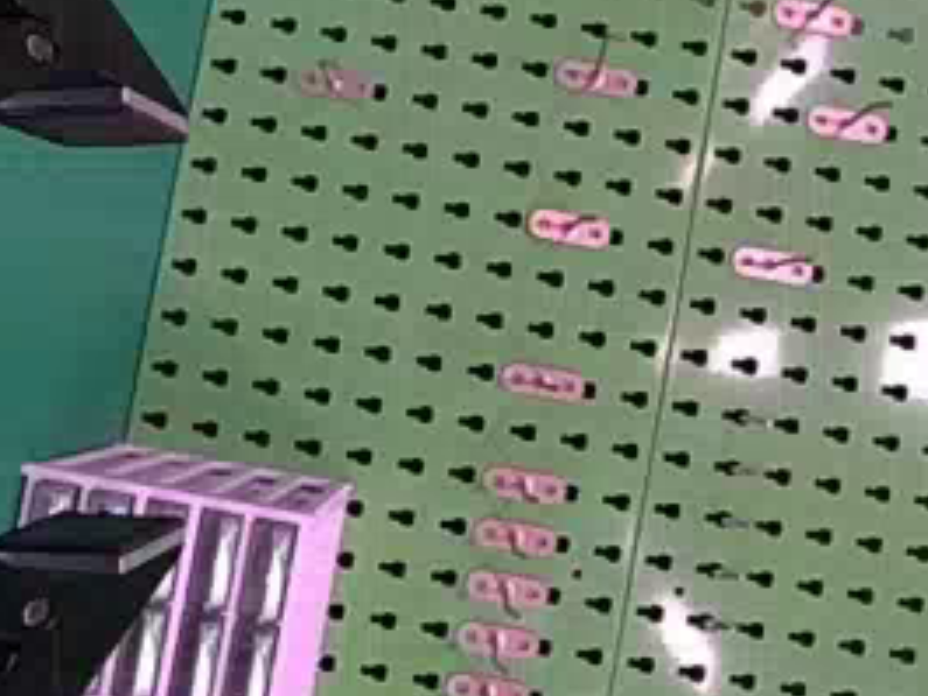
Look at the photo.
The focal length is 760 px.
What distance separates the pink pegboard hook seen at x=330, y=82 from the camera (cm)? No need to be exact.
73 cm
